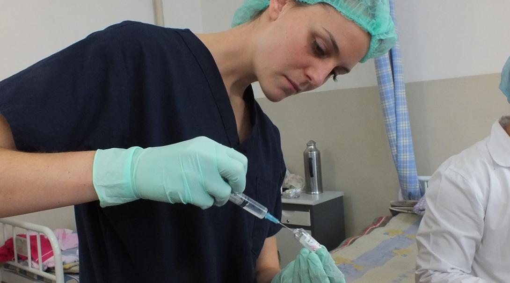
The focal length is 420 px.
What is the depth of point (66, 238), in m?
2.240
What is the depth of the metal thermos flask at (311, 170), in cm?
270.7
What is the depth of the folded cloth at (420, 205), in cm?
221.3
